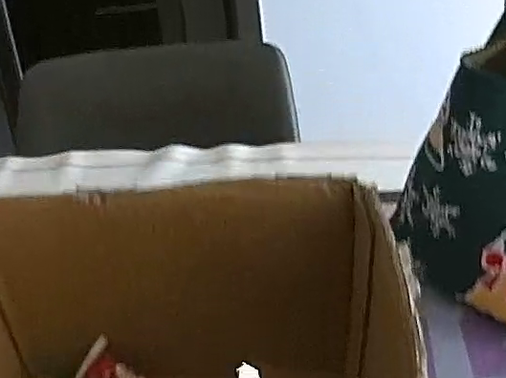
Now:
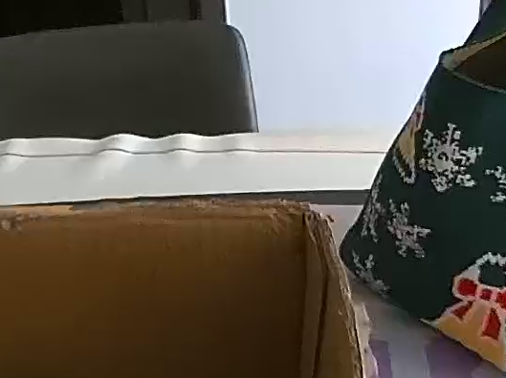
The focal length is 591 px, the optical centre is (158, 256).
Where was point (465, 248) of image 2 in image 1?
[490, 224]
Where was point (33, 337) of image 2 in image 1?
[114, 305]
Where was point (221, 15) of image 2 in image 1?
[258, 37]
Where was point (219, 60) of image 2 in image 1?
[261, 76]
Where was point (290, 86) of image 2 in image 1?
[325, 106]
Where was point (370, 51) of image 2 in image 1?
[401, 70]
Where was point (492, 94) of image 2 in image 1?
out of view
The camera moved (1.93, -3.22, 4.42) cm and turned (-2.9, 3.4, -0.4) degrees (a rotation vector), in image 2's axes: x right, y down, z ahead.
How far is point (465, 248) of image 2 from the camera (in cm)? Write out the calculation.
Match in image 1: (490, 224)
Lens distortion: too large to triangulate
Estimated depth ≈ 30.0 cm
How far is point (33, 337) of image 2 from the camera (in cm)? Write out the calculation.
Match in image 1: (114, 305)
Lens distortion: small
Corrected for the turn = (114, 305) rotated by (2.9, -3.4, 0.4) degrees = (78, 275)
Disparity in y = 275 - 337 = -62 px
Pixels from centre = 275 - 256 = 19 px
Depth = (focal length * move down - pixels from centre * move ahead) / disparity = (591 * (-3.22) - 19 * 4.42) / (-62) = (-1903.02 - 83.98) / (-62) = -1987 / (-62) = 32.0 cm
